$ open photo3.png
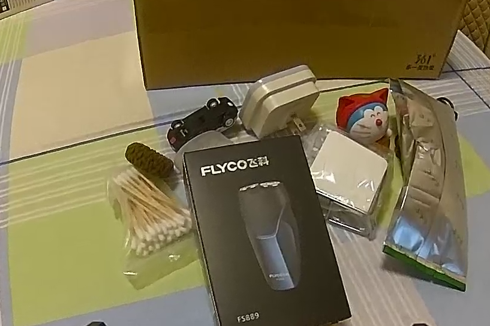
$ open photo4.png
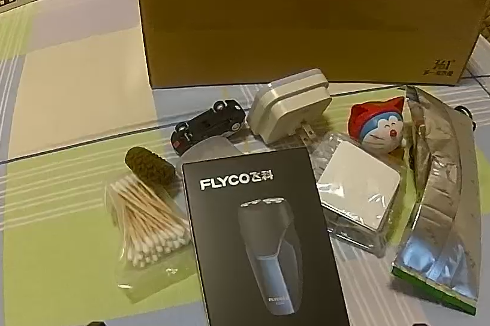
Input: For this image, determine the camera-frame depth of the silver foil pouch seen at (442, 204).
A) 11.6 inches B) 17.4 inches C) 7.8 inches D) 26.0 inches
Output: A
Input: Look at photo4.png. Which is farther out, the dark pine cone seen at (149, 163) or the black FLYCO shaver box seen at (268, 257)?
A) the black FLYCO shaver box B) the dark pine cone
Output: B
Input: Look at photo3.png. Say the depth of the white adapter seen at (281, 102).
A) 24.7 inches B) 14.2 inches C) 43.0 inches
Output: B
